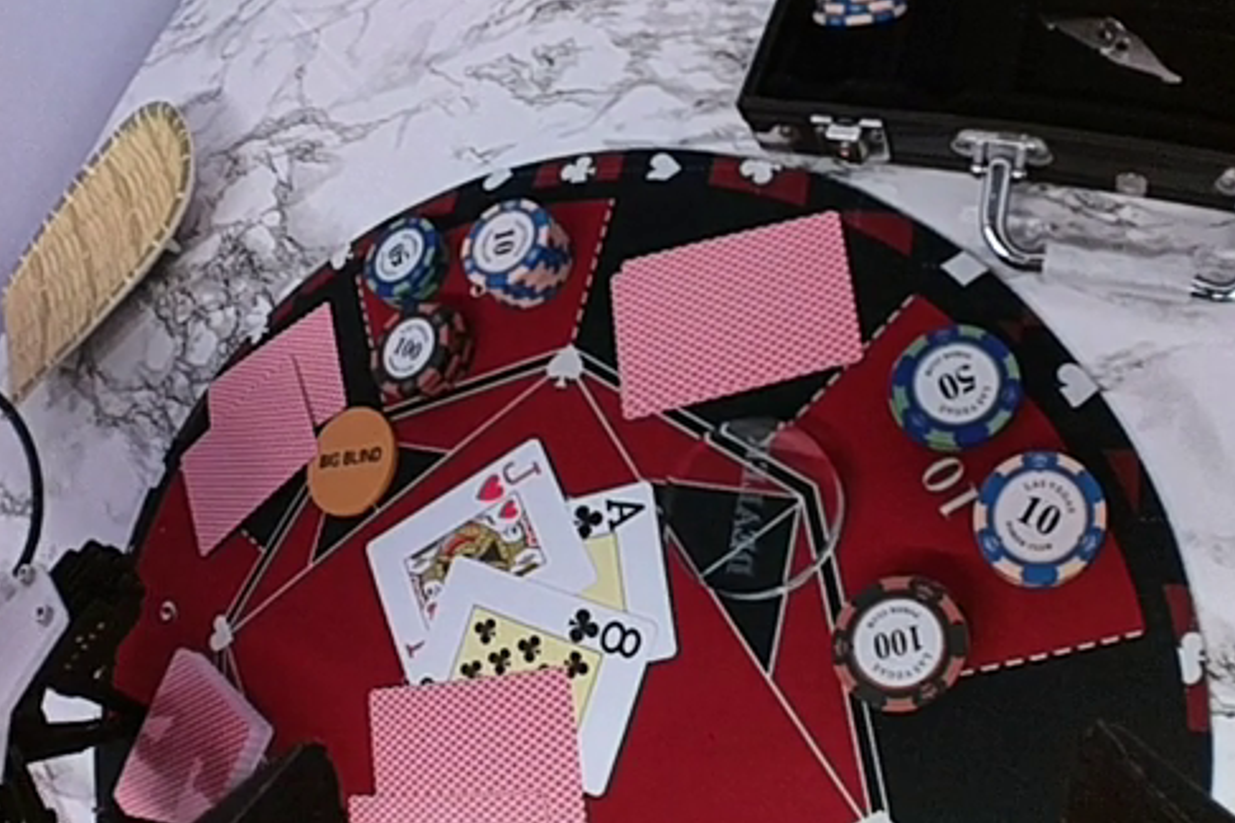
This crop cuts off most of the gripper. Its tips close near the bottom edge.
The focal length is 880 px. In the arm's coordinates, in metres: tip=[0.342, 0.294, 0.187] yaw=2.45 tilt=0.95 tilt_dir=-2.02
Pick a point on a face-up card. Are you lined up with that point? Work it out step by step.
Face-up card: at (613, 519)
Where the gripper would land if it went straight down: (884, 766)
Gap right in the picture ≈ -0.090 m
Gap up in the picture ≈ 0.089 m
Picture right, in the arm's axes = (cos(yaw), sin(yaw)) = (cos(2.45), sin(2.45)) = (-0.770, 0.638)
Picture up, in the arm's axes = (-sin(yaw), cos(yaw)) = (-0.638, -0.770)
Move = gap right × picture right + gap up × picture up = -0.090 × (-0.770, 0.638) + 0.089 × (-0.638, -0.770) = (0.013, -0.126) m
New position = tip + move = (0.342, 0.294) + (0.013, -0.126) = (0.355, 0.168) m
Distance to move = √(0.013² + (-0.126)²) = 0.127 m
Lined up (within 0.02 m)? 0.127 ≥ 0.02, so no
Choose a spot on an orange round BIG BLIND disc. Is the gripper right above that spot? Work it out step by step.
Orange round BIG BLIND disc: at (354, 463)
Where the gripper would land if it went straight down: (884, 766)
Gap right in the picture ≈ -0.210 m
Gap up in the picture ≈ 0.121 m
Picture right, in the arm's axes = (cos(yaw), sin(yaw)) = (cos(2.45), sin(2.45)) = (-0.770, 0.638)
Picture up, in the arm's axes = (-sin(yaw), cos(yaw)) = (-0.638, -0.770)
Move = gap right × picture right + gap up × picture up = -0.210 × (-0.770, 0.638) + 0.121 × (-0.638, -0.770) = (0.085, -0.227) m
New position = tip + move = (0.342, 0.294) + (0.085, -0.227) = (0.427, 0.067) m
Distance to move = √(0.085² + (-0.227)²) = 0.242 m
Lined up (within 0.02 m)? 0.242 ≥ 0.02, so no
